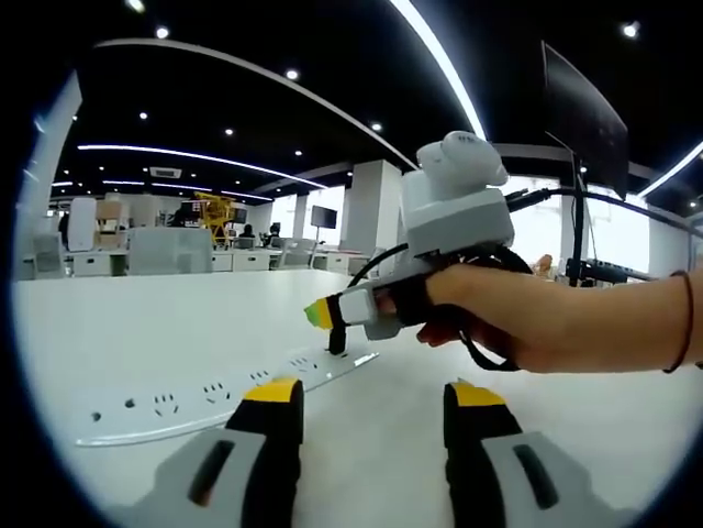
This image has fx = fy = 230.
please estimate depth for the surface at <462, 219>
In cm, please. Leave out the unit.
11.5

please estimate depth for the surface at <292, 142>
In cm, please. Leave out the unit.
372.0

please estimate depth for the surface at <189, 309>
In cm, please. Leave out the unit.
27.5

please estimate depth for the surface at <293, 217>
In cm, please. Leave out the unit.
567.7

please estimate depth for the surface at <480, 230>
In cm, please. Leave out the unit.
11.3

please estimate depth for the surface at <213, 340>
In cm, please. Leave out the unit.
20.3

